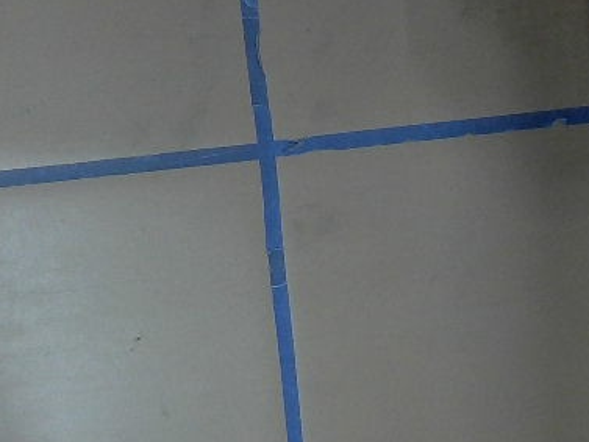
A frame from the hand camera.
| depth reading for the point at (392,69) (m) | 0.440 |
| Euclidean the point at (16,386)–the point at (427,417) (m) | 0.267 |
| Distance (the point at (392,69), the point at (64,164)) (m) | 0.204 |
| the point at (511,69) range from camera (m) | 0.443 |
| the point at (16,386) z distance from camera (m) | 0.456 |
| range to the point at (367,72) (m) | 0.440 |
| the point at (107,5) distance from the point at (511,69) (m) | 0.240 |
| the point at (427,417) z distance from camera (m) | 0.469 |
